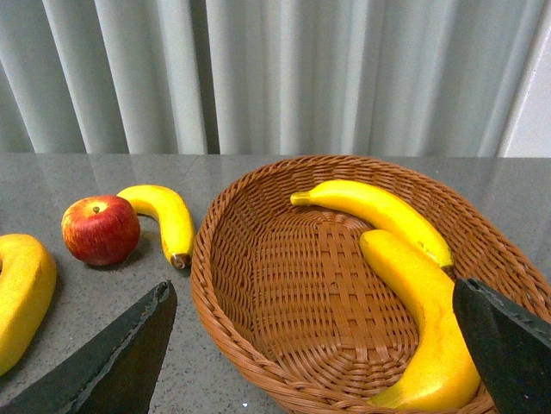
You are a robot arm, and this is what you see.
Query: Is it false that the apple sits right of the photo's centre?
(A) yes
(B) no
Result: A
Query: If this photo were printed across a two-page spread, which page would the apple be on, right or left?
(A) right
(B) left
Result: B
